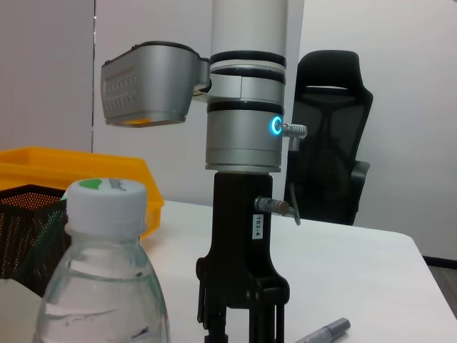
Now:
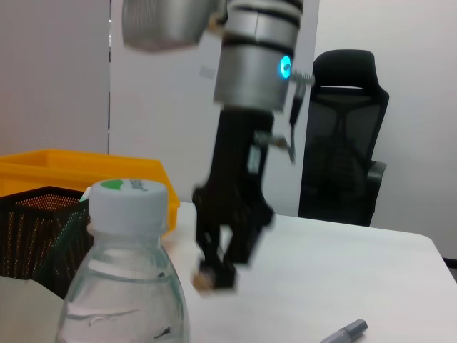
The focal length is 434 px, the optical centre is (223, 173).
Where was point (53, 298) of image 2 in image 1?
[32, 297]
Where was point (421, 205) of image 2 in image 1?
[403, 204]
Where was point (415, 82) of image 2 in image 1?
[399, 83]
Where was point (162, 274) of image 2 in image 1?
[140, 273]
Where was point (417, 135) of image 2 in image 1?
[400, 135]
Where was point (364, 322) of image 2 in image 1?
[347, 321]
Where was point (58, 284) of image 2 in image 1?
[39, 284]
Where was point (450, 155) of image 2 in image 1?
[432, 155]
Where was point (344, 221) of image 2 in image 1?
[328, 220]
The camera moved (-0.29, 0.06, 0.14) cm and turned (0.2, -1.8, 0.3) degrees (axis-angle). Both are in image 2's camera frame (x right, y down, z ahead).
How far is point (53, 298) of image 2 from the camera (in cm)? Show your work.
Same point in image 1: (32, 297)
Lens distortion: small
With the camera's turn undone = (32, 297) rotated by (-0.2, 1.8, -0.3) degrees = (49, 298)
Shift in x = 49 - 53 = -4 px, too small to triangulate
Depth ≈ 32.5 cm
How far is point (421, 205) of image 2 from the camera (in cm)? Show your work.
Same point in image 1: (403, 204)
Lens distortion: small
With the camera's turn undone = (403, 204) rotated by (-0.2, 1.8, -0.3) degrees = (419, 205)
Shift in x = 419 - 421 = -2 px, too small to triangulate
Depth ≈ 240.8 cm
